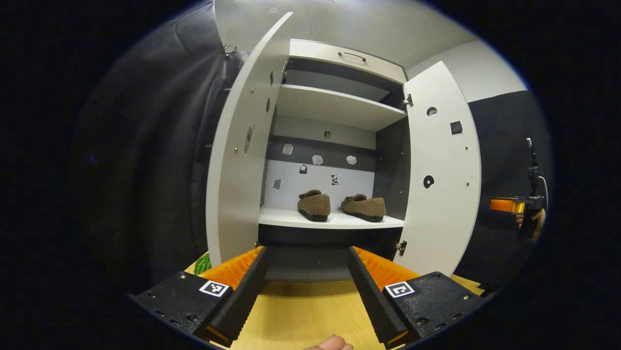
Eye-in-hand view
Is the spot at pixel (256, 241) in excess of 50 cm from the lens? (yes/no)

no

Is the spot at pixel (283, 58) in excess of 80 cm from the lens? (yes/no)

no

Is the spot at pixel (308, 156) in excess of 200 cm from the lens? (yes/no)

no

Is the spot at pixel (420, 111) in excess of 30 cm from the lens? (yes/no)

yes

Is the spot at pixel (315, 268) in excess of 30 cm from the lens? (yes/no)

yes

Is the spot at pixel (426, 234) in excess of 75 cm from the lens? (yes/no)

no

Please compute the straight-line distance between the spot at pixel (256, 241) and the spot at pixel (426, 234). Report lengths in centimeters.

approx. 45.0 cm

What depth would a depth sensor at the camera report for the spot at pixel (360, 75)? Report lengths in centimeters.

approx. 49.3 cm

